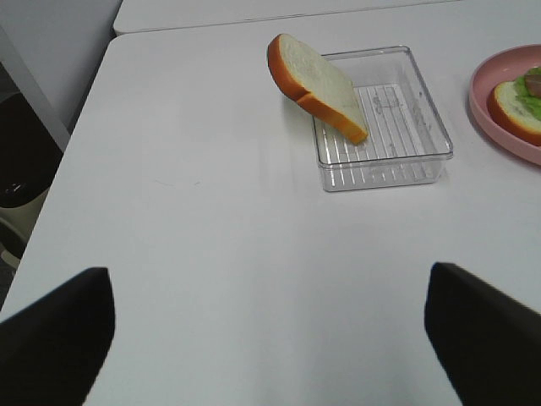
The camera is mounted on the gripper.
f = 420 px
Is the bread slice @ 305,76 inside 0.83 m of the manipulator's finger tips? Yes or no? Yes
